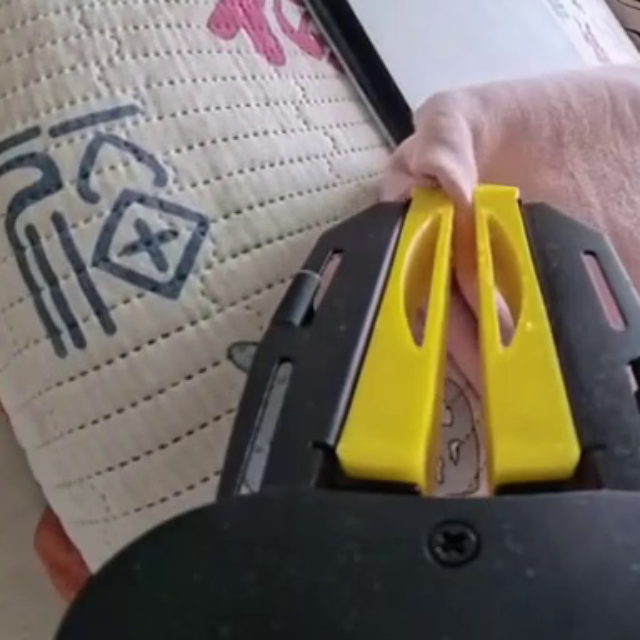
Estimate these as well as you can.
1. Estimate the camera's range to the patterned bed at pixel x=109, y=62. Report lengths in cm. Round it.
15 centimeters, roughly.
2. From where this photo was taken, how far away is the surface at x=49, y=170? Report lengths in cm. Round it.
14 centimeters from the camera.
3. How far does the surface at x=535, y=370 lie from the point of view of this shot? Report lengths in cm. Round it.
7 centimeters.
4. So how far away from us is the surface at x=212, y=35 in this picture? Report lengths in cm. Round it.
I'd estimate 17 centimeters.
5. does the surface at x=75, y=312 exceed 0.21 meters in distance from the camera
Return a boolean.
False
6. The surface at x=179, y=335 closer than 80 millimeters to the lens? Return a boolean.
False
